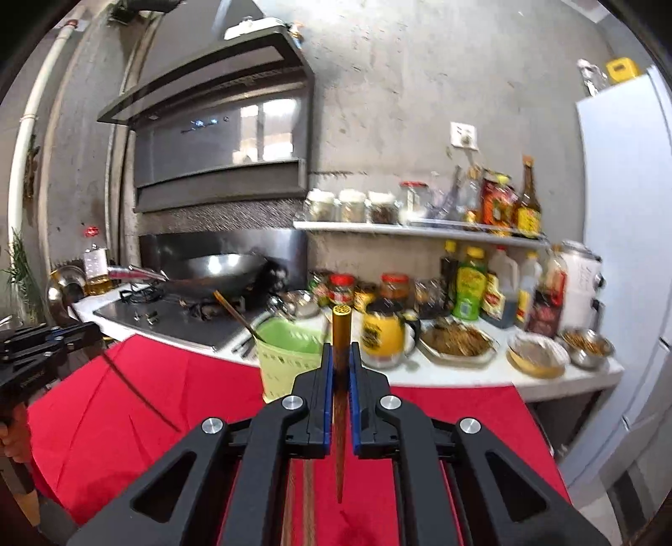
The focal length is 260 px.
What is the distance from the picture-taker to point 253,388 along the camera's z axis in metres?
0.452

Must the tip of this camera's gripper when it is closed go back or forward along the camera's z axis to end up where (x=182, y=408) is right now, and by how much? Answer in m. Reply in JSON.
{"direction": "forward", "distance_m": 0.236}

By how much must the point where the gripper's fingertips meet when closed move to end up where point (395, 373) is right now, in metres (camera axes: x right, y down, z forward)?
(0.120, 0.147, 0.392)

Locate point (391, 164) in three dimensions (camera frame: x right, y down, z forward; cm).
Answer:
(16.9, -39.7, 75.6)

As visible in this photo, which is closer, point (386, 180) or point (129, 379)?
point (129, 379)

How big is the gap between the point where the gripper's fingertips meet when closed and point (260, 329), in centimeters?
30.4

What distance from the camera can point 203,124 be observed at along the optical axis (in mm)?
746

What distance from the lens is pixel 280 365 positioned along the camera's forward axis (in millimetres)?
375

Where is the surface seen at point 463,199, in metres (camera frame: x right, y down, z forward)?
(0.369, -0.260, 0.671)

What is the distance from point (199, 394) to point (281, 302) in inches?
17.60

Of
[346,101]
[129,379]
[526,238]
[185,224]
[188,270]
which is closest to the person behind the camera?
[129,379]

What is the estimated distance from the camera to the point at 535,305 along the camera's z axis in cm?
60.3

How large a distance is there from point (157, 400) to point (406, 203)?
782 millimetres

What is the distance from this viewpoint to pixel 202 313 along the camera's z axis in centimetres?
70.4

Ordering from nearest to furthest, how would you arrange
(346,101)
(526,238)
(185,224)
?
(526,238) → (346,101) → (185,224)

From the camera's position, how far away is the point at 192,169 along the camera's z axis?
813mm

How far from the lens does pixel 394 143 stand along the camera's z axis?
734mm

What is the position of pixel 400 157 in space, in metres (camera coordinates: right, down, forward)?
(0.196, -0.417, 0.745)

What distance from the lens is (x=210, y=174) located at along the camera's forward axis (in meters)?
0.833

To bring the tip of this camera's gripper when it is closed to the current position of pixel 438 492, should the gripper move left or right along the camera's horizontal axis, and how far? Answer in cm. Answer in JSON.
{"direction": "right", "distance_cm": 1.9}

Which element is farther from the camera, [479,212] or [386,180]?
[386,180]

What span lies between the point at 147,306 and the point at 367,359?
2.675ft

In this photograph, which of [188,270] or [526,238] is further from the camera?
[188,270]

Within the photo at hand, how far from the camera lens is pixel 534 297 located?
0.614 metres

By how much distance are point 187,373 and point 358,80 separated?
39.43 inches

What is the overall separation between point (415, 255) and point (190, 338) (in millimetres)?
725

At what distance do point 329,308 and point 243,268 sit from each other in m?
0.335
